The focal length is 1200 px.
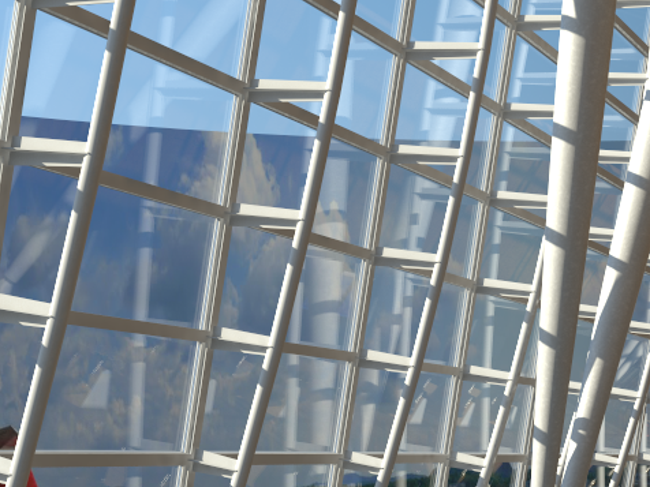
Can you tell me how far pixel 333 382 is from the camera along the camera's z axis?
12773 mm

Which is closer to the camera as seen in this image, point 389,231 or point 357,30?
point 357,30

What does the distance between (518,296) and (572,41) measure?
10.9 ft

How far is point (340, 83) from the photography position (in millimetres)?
10429

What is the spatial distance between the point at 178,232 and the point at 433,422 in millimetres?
5752

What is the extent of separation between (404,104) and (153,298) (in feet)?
15.0

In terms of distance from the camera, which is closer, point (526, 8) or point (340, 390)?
point (340, 390)

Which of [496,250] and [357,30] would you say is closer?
[357,30]

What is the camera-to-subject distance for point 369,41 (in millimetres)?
12786

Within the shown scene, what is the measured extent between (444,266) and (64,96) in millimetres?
4964

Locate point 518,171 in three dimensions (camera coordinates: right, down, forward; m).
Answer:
(2.57, -0.94, 16.37)

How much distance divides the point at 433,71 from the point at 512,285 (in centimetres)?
298

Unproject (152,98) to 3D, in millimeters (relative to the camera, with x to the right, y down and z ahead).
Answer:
(-1412, -1171, 9934)

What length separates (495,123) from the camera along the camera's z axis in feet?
51.1

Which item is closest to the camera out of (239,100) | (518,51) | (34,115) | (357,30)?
(34,115)

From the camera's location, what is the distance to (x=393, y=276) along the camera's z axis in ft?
44.9

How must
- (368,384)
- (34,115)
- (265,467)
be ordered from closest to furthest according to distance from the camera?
(34,115) → (265,467) → (368,384)

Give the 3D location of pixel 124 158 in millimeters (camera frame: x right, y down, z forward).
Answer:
(-1604, -672, 9697)

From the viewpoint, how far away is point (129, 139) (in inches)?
383

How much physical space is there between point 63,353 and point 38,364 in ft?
3.97

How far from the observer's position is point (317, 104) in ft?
39.5

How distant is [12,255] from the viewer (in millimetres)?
8738

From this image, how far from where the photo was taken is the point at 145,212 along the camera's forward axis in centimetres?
996
